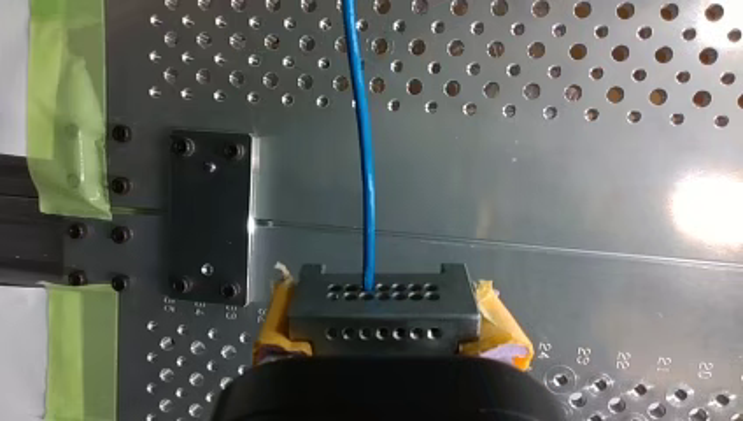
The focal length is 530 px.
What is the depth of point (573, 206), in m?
0.273
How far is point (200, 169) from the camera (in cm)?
30.3
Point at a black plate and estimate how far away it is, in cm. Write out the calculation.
Pixel: (211, 214)
Edges: (203, 300), (211, 132)
Span in the image = sqrt((211 - 203)^2 + (300 - 132)^2) = 168 px
Actual span: about 9.8 cm
Distance from the camera = focal length * actual span / span in the image = 530 * 9.8 / 168 = 30.9 cm
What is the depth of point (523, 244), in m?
0.280
